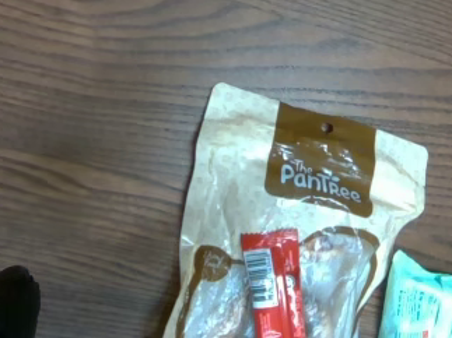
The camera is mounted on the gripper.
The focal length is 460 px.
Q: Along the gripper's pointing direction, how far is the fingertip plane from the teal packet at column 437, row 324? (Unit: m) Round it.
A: Still 0.13 m.
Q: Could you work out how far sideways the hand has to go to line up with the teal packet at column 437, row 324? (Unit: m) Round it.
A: I'd say 0.10 m right.
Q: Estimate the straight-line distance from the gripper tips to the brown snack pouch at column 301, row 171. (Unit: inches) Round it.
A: 7 in in a straight line.
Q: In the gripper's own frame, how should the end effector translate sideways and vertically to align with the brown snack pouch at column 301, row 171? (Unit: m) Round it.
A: It's 0.02 m right and 0.07 m down in the gripper's frame.
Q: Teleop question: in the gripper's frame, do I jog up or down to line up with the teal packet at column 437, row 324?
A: For pointing at the teal packet at column 437, row 324, the required vertical shift in gripper coordinates is down.
